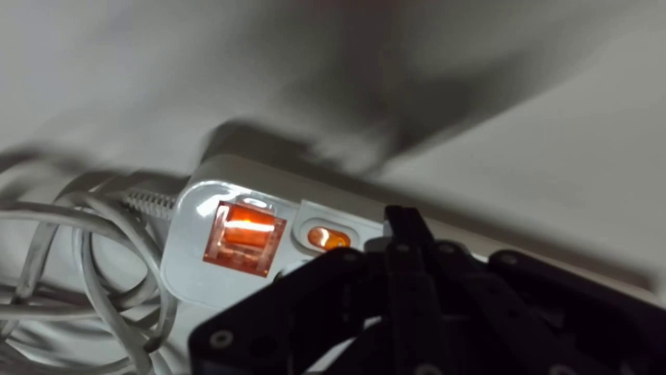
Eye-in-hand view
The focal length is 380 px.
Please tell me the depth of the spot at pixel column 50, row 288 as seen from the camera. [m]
In this image, the depth of the spot at pixel column 50, row 288 is roughly 0.235 metres.

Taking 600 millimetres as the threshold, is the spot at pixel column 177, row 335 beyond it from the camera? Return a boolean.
False

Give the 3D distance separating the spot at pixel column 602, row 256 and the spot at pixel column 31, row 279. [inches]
The spot at pixel column 31, row 279 lies at a distance from the spot at pixel column 602, row 256 of about 13.9 inches.

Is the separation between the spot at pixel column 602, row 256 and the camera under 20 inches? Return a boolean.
True

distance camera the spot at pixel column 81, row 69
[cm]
Along the camera's viewing axis, the spot at pixel column 81, row 69 is 18.6 centimetres out.

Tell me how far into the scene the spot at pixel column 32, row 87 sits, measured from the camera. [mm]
The spot at pixel column 32, row 87 sits 188 millimetres from the camera.

